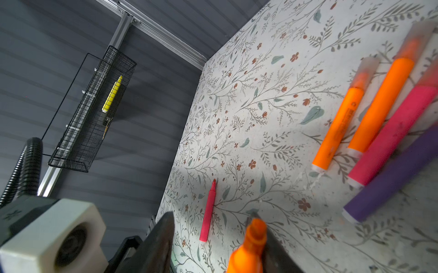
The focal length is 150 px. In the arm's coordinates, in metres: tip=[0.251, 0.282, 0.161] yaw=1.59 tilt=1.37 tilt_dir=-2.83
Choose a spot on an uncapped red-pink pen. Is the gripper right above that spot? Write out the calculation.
Uncapped red-pink pen: pixel (208, 212)
Going straight down, the gripper lands at: (328, 244)
Error right in the image: about -0.202 m
Error up in the image: about 0.081 m
Image right, in the arm's axes = (cos(yaw), sin(yaw)) = (cos(1.59), sin(1.59)) = (-0.019, 1.000)
Image up, in the arm's axes = (-sin(yaw), cos(yaw)) = (-1.000, -0.019)
Move = error right * image right + error up * image up = -0.202 * (-0.019, 1.000) + 0.081 * (-1.000, -0.019) = (-0.077, -0.204) m
New position = tip + move = (0.251, 0.282) + (-0.077, -0.204) = (0.174, 0.078) m
Length of the move = sqrt((-0.077)^2 + (-0.204)^2) = 0.218 m
Lined up (within 0.02 m)? 0.218 >= 0.02, so no
